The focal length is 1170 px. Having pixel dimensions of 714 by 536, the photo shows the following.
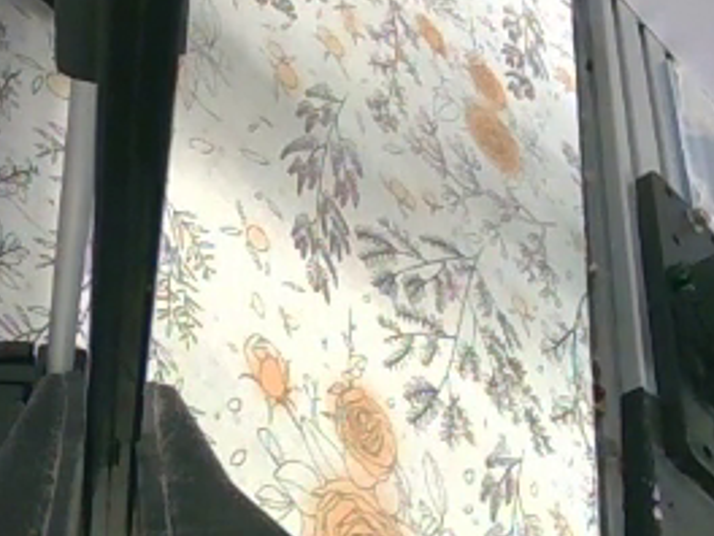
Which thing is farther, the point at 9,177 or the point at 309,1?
the point at 309,1

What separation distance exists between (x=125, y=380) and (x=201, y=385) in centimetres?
20.8

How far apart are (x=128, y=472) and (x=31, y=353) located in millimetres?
139

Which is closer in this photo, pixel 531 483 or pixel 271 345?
pixel 271 345

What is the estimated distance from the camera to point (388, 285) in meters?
0.411

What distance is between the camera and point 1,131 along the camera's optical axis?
299mm

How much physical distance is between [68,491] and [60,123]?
0.233 meters

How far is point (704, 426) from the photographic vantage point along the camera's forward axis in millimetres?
517

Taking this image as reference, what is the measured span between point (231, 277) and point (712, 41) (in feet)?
1.895

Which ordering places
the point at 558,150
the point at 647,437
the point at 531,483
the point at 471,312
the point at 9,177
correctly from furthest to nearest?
the point at 558,150
the point at 647,437
the point at 471,312
the point at 531,483
the point at 9,177

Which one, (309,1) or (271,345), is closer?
(271,345)

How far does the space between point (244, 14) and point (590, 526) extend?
0.727ft

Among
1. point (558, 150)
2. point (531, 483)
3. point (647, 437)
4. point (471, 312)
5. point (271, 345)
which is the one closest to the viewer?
point (271, 345)

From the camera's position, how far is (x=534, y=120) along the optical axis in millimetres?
606

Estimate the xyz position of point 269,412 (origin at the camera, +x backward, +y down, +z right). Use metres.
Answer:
(-0.327, 0.040, -0.026)

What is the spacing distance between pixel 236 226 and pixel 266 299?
2.6 centimetres

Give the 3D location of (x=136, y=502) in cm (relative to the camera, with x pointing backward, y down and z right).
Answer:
(-10.5, 2.1, -2.0)

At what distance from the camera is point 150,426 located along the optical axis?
0.120 meters

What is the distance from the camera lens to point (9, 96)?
0.309 m

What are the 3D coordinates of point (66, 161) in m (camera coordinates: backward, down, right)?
(-0.311, -0.029, -0.080)

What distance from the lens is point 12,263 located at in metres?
0.278

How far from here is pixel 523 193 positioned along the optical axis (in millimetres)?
544

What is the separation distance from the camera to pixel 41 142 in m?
0.310
